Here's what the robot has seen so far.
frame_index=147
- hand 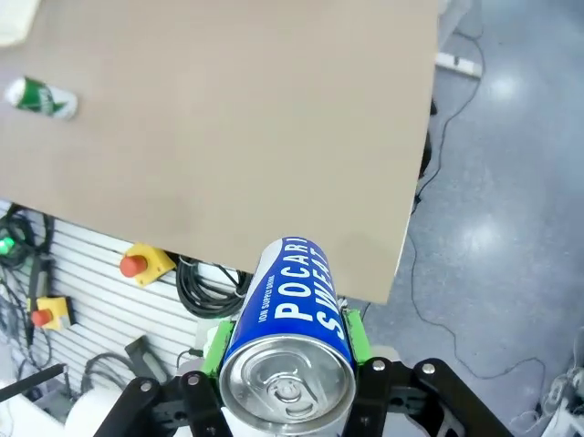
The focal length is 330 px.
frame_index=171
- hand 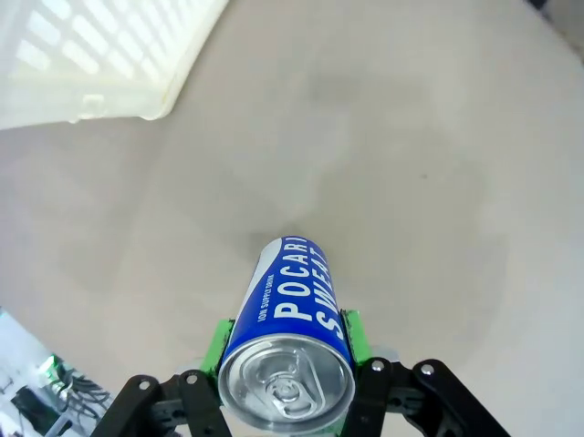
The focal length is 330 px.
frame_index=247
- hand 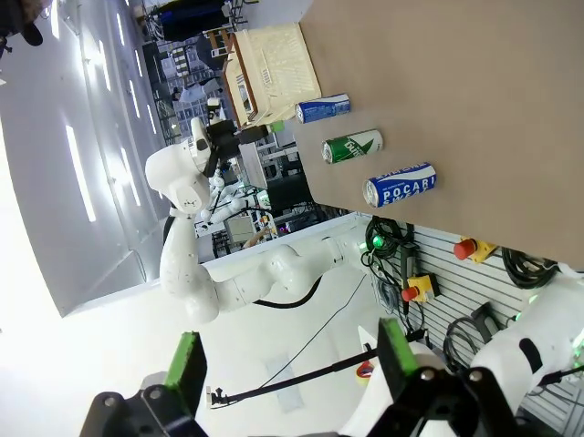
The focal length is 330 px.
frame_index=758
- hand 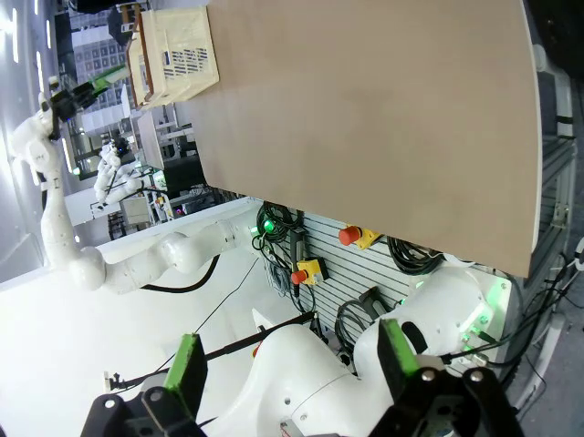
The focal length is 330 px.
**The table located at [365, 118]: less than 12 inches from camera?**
No.

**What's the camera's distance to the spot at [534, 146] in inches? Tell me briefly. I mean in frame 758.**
11.6 inches, roughly.

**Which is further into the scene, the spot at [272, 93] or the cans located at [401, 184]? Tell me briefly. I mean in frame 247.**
the spot at [272, 93]

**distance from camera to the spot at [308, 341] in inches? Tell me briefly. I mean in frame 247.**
Around 62.9 inches.

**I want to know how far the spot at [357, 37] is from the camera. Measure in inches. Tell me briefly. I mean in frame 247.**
Approximately 25.4 inches.

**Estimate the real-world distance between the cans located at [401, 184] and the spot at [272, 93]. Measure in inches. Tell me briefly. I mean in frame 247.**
Straight line: 19.1 inches.

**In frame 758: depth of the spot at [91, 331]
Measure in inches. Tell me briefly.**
It's about 51.5 inches away.

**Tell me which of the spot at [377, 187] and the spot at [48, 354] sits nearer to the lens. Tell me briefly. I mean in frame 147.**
Pretty sure it's the spot at [377, 187].

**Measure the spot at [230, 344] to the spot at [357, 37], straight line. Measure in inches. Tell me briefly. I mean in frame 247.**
Around 55.9 inches.

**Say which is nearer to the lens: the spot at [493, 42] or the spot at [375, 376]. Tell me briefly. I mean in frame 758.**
The spot at [493, 42] is nearer the lens.

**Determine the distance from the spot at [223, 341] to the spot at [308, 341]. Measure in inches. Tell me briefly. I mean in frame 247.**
I'd say 16.8 inches.

